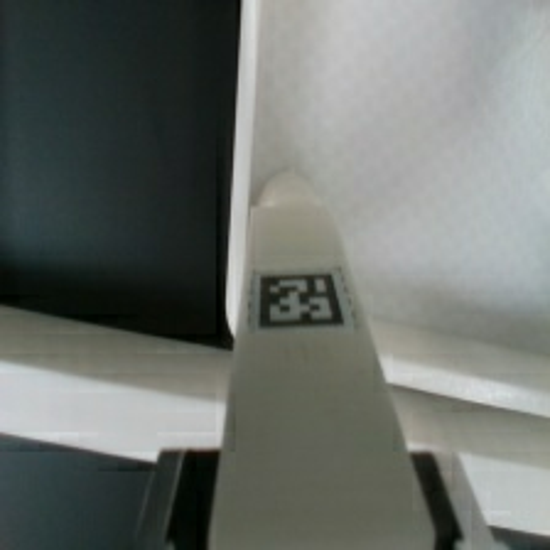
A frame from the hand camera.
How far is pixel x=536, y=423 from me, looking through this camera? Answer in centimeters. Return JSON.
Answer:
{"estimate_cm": 19.0}
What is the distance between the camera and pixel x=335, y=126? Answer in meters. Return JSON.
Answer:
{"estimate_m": 0.177}
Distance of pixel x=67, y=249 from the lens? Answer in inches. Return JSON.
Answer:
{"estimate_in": 7.3}
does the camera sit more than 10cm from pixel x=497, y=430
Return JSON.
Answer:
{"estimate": true}
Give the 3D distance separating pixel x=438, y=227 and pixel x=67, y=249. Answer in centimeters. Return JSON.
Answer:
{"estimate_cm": 17.7}
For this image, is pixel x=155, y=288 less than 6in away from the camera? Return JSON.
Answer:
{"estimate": false}
